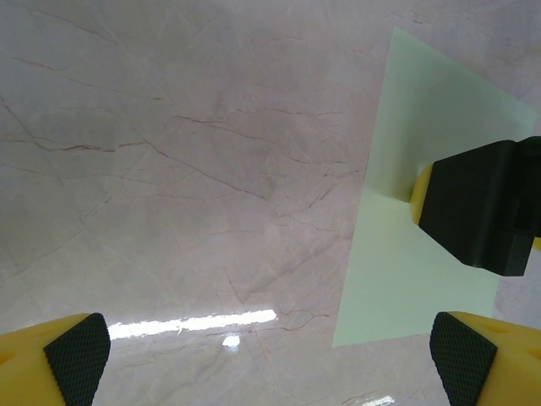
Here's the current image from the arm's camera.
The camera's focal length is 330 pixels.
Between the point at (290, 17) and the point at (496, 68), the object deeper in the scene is the point at (496, 68).
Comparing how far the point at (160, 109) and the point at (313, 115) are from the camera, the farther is the point at (313, 115).
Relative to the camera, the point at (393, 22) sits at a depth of 185 mm.
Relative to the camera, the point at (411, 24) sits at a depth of 193 mm.
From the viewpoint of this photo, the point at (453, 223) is 168 mm away.
